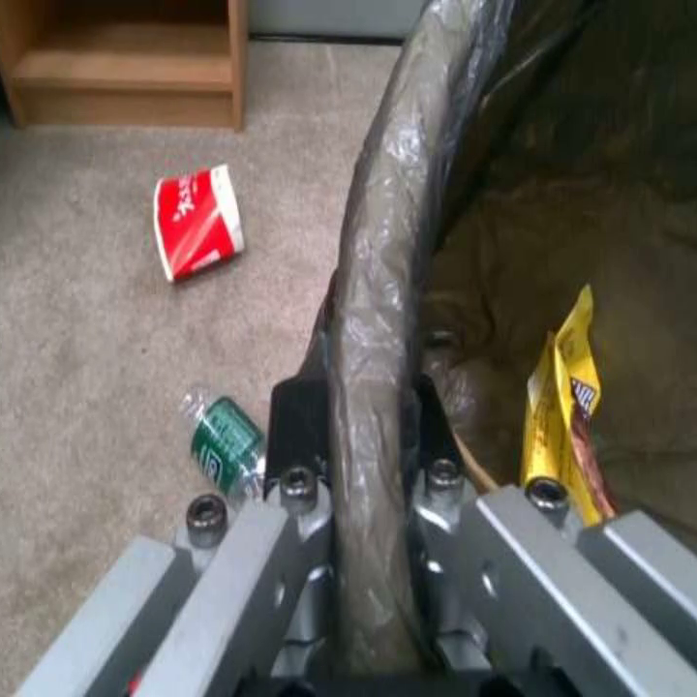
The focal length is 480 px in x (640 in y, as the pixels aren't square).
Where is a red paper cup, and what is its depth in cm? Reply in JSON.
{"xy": [198, 233], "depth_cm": 62.0}
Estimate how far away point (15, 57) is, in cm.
80.5
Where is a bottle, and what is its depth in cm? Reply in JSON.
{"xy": [227, 443], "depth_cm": 45.4}
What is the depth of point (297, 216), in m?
0.720
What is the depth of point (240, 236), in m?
0.631
